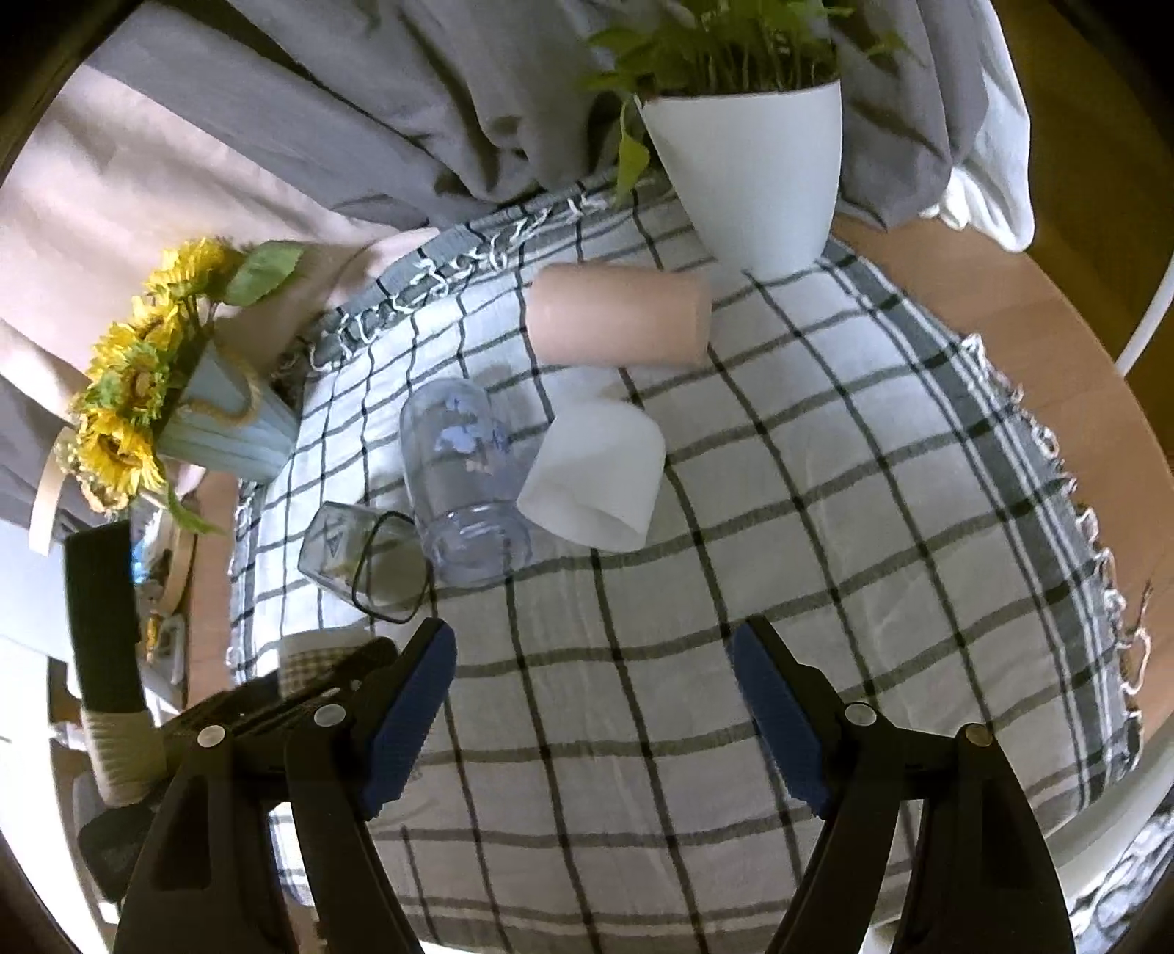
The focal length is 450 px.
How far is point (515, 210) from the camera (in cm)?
38.1
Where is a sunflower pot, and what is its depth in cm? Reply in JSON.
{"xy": [230, 422], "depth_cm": 33.9}
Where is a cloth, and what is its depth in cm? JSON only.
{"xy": [862, 488], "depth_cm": 21.5}
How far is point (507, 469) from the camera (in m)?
0.25
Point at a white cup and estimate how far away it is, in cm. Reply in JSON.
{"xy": [596, 472], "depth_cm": 20.6}
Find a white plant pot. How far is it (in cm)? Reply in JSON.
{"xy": [752, 166], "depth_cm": 20.2}
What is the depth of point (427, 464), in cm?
24.4
